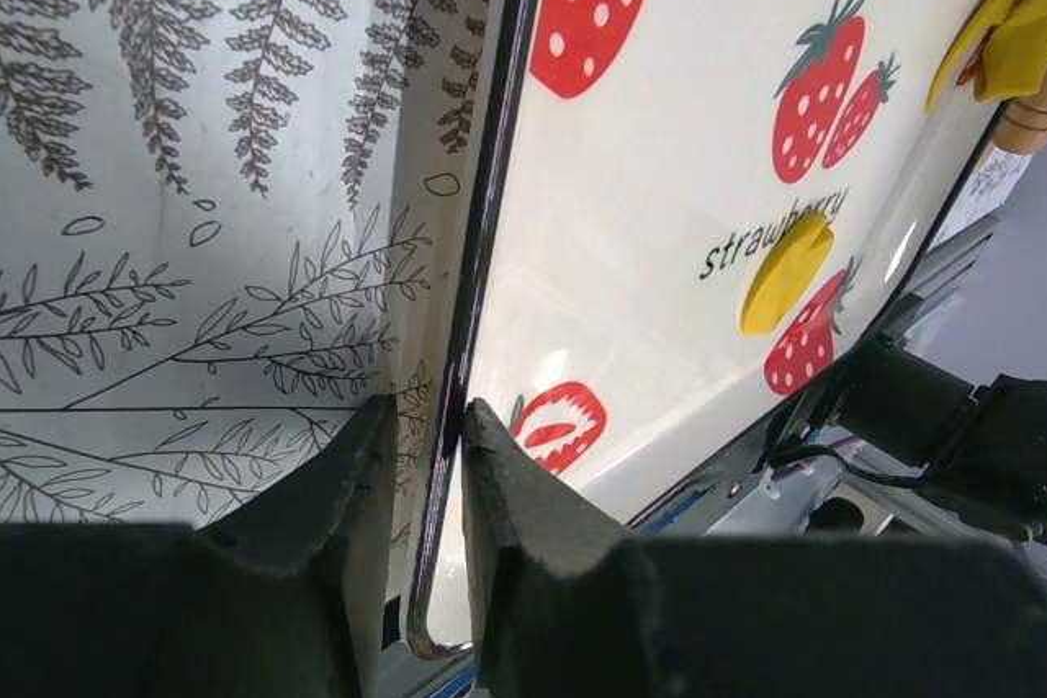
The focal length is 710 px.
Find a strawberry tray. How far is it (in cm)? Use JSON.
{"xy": [722, 48], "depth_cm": 16.3}
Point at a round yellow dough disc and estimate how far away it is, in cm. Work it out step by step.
Pixel: (799, 255)
Edge pixels: (748, 333), (824, 213)
Size in the image = √((824 − 748)² + (333 − 213)²) = 142 px
Actual size ≈ 5.3 cm
Distance from the camera = focal length × actual size ÷ size in the image = 710 × 5.3 ÷ 142 = 26.5 cm
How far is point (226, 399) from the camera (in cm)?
12.0
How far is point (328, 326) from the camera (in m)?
0.13
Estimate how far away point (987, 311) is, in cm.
65.2
